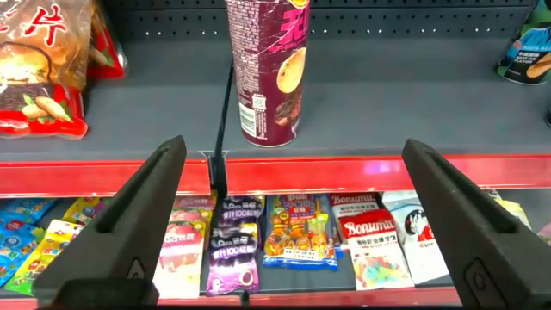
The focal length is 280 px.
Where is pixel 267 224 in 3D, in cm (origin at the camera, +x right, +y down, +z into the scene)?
(-1.0, 15.4, 65.7)

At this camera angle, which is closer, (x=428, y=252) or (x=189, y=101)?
(x=189, y=101)

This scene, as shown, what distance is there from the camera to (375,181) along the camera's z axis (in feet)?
0.968

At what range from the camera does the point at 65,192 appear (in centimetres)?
29.7

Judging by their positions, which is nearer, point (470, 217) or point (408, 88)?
point (470, 217)

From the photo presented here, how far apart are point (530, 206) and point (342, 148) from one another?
26.67 inches

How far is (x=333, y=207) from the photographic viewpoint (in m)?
0.708

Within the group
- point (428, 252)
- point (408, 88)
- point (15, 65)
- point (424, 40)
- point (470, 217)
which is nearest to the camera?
point (470, 217)

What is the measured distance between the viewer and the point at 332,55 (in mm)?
445

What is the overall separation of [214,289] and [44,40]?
507mm

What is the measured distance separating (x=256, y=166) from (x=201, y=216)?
41.8 cm

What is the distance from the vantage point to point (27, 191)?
0.294 meters

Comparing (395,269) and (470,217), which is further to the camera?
(395,269)

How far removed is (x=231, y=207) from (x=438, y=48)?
536 mm

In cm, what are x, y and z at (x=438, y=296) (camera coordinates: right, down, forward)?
(36.1, 29.8, 59.5)

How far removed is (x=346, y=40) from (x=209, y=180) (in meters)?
0.348

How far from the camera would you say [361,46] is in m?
0.465

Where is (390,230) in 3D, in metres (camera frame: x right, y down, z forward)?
(0.288, 0.174, 0.675)

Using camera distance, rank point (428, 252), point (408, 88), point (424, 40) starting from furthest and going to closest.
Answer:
1. point (428, 252)
2. point (424, 40)
3. point (408, 88)

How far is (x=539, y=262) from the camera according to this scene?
2.68 inches

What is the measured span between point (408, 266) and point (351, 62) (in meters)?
0.483

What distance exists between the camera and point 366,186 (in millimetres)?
299

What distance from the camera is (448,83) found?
0.391 meters
